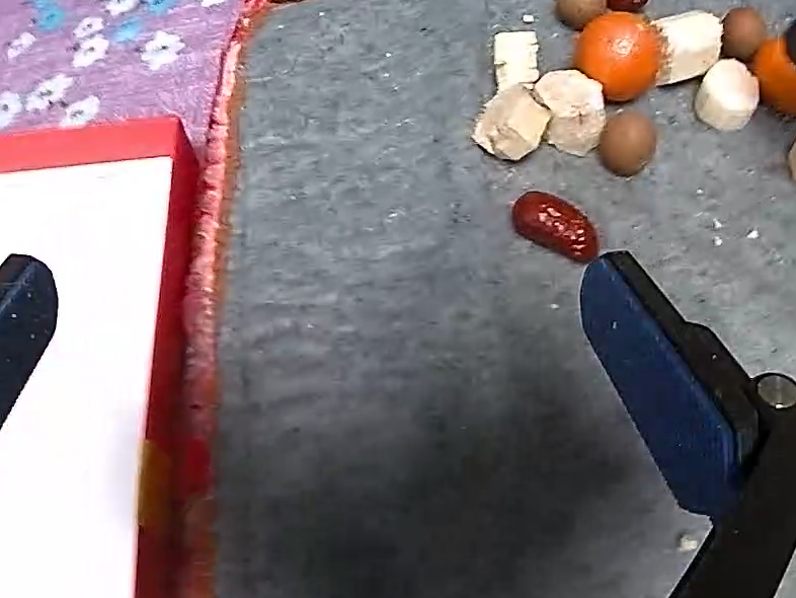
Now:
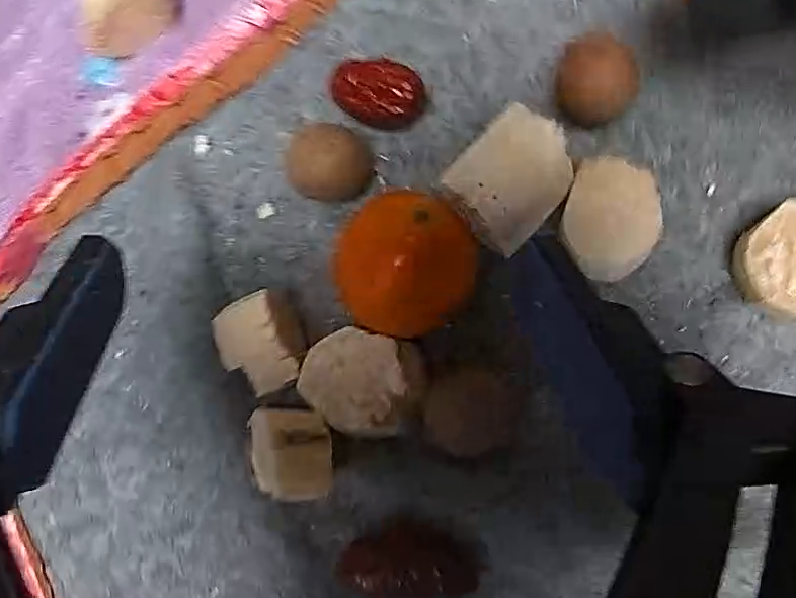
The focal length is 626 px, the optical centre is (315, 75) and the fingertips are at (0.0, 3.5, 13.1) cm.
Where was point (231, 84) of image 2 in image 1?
out of view
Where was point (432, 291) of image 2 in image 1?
[629, 73]
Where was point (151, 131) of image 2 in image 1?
out of view
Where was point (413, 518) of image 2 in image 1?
[573, 199]
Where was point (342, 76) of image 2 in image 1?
out of view
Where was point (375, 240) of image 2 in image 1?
[607, 32]
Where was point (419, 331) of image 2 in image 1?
[616, 88]
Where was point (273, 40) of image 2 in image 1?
out of view
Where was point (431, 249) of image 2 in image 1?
[638, 50]
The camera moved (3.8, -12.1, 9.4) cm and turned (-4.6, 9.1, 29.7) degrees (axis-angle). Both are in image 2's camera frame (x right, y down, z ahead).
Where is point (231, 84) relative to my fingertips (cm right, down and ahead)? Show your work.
Same point in image 1: out of view, so can't triangulate
Depth ≈ 21.1 cm
Right of the camera = (x - centre x) · depth / focal length = (231 - 315) · 21.1 / 626 = -2.8 cm
Down from the camera = (y - centre y) · depth / focal length = (84 - 75) · 21.1 / 626 = 0.3 cm
Offset = (right, down, depth) - fingertips = (-2.8, 0.3, 21.1) - (0.0, 3.5, 13.1) = (-2.8, -3.2, 8.0) cm
Between the fingers? no
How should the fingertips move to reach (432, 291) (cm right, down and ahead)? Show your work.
Same point in image 1: (629, 73)
Lens distortion: too large to triangulate
Depth ≈ 13.2 cm
Right of the camera ≈ 2.6 cm
Down from the camera ≈ 4.8 cm
Offset = (right, down, depth) - fingertips = (2.6, 4.8, 13.2) - (0.0, 3.5, 13.1) = (2.6, 1.3, 0.1) cm
Between the fingers? maybe
